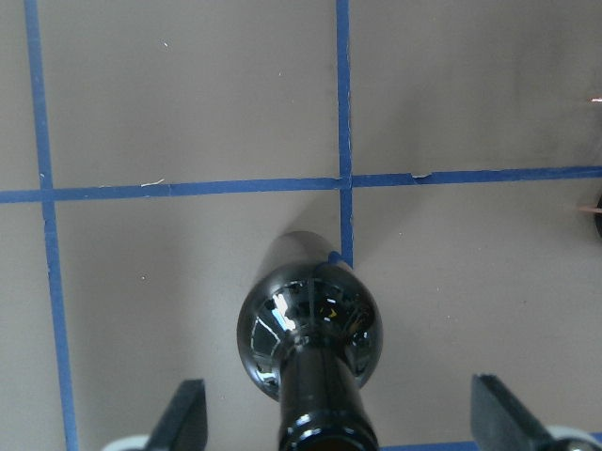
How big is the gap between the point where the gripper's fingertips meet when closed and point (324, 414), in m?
0.034

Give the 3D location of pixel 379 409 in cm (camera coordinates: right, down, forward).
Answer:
(6.4, 16.3, 38.0)

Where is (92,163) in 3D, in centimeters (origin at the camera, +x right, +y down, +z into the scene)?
(-17.1, -4.8, 34.8)

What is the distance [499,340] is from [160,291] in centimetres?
29.2

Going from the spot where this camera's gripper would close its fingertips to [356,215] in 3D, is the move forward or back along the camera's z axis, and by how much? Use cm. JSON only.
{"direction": "forward", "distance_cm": 20.0}

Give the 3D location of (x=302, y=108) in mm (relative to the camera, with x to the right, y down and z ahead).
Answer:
(-3, -92, 349)

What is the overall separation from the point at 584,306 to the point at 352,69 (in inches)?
11.21

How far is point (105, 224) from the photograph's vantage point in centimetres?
35.4

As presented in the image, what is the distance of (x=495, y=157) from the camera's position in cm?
35.9

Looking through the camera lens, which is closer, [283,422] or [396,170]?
[283,422]

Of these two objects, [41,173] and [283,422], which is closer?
[283,422]

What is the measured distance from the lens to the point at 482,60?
0.350 meters

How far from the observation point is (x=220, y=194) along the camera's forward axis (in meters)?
0.354

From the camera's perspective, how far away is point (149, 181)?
1.153 feet

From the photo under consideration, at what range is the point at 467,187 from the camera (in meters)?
0.361

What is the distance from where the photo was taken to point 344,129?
352mm

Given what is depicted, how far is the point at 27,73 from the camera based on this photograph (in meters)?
0.339

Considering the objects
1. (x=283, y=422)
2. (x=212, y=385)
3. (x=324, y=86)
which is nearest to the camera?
(x=283, y=422)

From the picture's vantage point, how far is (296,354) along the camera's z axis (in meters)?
0.171

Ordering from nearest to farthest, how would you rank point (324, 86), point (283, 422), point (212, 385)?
point (283, 422) < point (324, 86) < point (212, 385)

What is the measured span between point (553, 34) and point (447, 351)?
0.277 meters

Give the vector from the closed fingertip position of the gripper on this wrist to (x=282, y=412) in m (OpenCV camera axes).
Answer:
(-0.019, 0.002, -0.018)

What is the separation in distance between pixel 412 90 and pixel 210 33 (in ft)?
0.546

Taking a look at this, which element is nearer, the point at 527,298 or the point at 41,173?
the point at 41,173

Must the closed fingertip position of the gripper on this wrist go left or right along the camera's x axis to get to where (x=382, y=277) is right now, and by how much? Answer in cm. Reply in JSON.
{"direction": "right", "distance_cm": 5.3}

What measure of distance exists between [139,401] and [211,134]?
235 mm

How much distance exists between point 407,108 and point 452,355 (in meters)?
0.214
